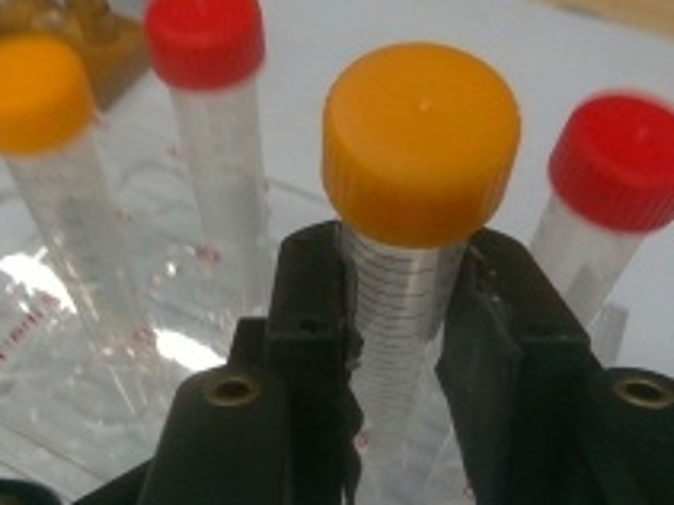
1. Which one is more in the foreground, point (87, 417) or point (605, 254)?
point (605, 254)
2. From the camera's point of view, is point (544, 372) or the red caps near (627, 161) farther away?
red caps near (627, 161)
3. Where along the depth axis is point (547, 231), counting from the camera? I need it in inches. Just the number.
4.5
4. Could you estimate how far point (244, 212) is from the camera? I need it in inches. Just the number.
6.0
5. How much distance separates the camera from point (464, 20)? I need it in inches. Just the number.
13.2
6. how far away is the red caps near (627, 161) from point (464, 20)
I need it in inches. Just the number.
10.1
